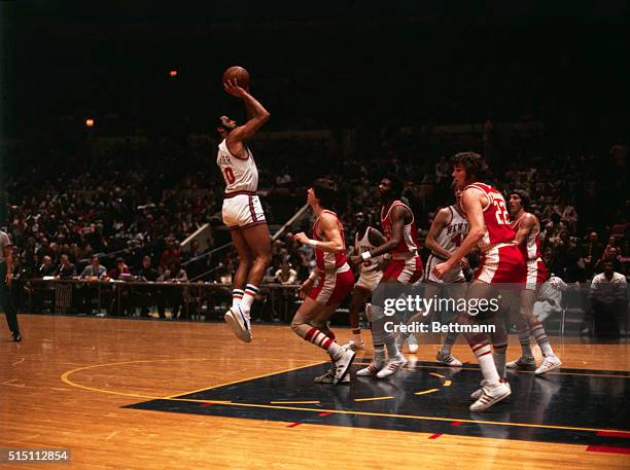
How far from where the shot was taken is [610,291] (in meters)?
11.5

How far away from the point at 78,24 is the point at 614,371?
20516 mm

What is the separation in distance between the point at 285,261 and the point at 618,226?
18.5 ft

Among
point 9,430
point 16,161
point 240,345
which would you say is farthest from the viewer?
point 16,161

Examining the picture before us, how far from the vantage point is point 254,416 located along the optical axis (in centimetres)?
577

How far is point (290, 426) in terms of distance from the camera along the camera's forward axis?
17.7ft

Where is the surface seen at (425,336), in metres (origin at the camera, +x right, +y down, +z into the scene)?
(1.54, 1.42, 11.37)

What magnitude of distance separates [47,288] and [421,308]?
9027mm

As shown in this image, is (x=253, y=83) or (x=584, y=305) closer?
(x=584, y=305)

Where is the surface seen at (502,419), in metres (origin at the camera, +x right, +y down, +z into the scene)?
(1.30, 1.28, 5.67)

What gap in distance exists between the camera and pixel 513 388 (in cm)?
710

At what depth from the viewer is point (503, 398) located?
6.18m

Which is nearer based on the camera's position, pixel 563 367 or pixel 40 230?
pixel 563 367

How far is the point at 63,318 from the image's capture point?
15328mm

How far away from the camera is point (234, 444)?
4.86 metres

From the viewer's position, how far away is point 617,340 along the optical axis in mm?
11320

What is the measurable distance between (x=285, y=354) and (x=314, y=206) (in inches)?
123

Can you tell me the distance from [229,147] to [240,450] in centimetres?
275

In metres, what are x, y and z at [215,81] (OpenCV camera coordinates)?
(-3.11, -4.80, 25.56)

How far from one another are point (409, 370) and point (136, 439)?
382 cm

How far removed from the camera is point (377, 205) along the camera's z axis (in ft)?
57.2

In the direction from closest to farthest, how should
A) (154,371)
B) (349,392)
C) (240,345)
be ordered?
(349,392) < (154,371) < (240,345)

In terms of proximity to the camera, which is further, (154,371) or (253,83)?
(253,83)
